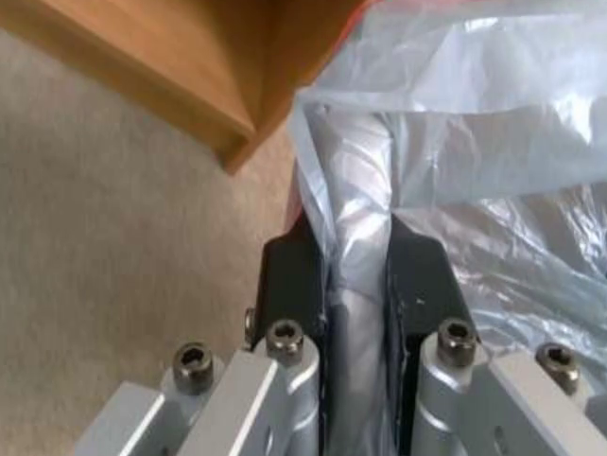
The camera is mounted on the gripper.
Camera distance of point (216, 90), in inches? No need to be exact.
approx. 17 inches

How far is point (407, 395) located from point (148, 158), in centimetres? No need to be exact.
approx. 40 centimetres

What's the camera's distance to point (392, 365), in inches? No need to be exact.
approx. 4 inches

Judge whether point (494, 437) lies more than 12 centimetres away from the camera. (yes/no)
no

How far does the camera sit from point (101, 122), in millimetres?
approx. 429 millimetres

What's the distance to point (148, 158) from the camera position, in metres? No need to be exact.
approx. 0.45 metres

